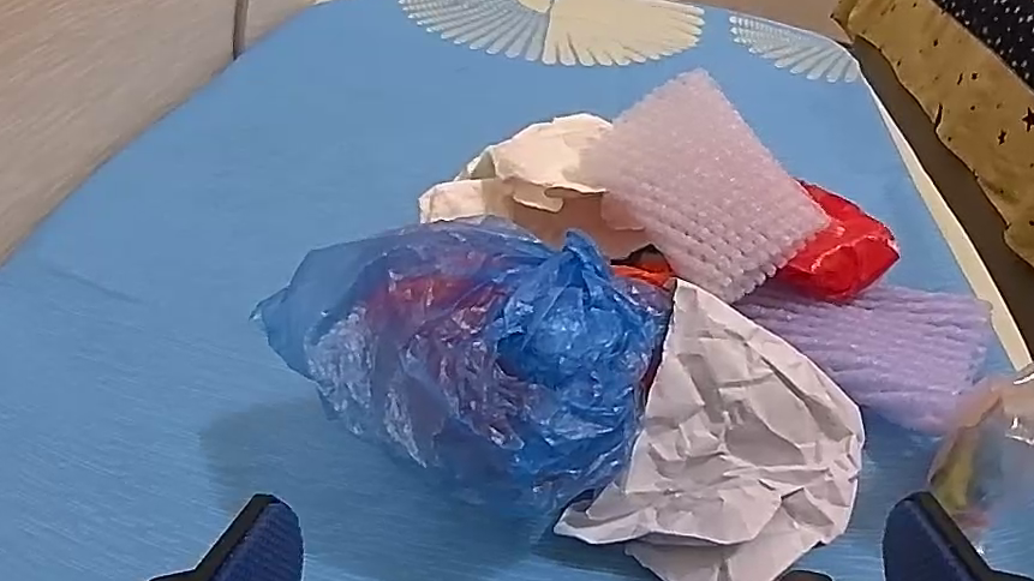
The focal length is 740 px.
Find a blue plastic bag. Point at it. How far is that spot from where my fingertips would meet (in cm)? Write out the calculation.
Where the fingertips would meet: pixel (594, 486), depth: about 13.1 cm
Blue plastic bag: pixel (491, 357), depth: about 17.7 cm
Ahead = object depth - fingertip depth = 17.7 - 13.1 = 4.6 cm
Right of the fingertips: about -2.5 cm
Down from the fingertips: about -1.9 cm
Total distance = sqrt(ahead^2 + right^2 + down^2) = sqrt(4.6^2 + (-2.5)^2 + (-1.9)^2) = 5.6 cm
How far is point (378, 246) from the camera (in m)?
0.18
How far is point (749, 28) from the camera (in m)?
0.62
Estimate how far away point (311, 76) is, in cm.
43.8
